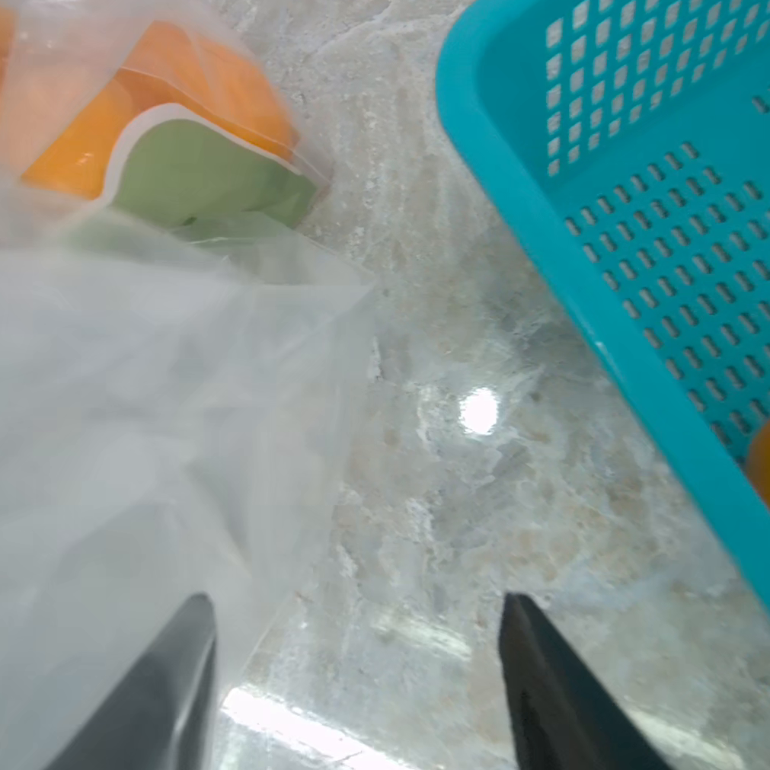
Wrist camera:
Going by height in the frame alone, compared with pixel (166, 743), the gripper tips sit higher.
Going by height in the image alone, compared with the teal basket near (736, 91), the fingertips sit lower.
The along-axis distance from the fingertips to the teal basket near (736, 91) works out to 0.211 meters.
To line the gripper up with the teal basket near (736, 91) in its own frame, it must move 0.073 meters up.
